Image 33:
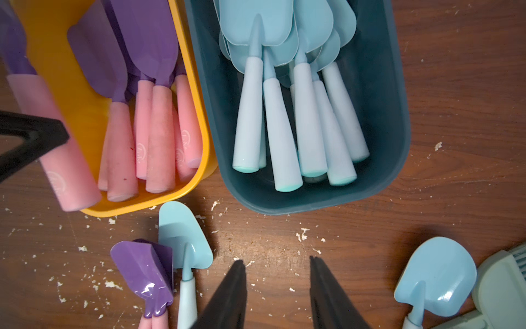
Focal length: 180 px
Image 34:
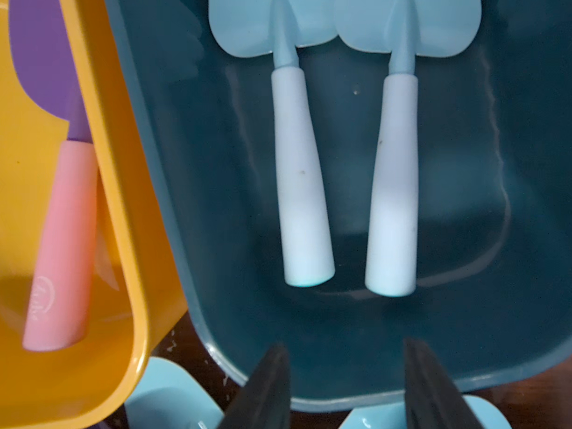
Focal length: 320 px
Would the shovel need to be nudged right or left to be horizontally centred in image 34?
left

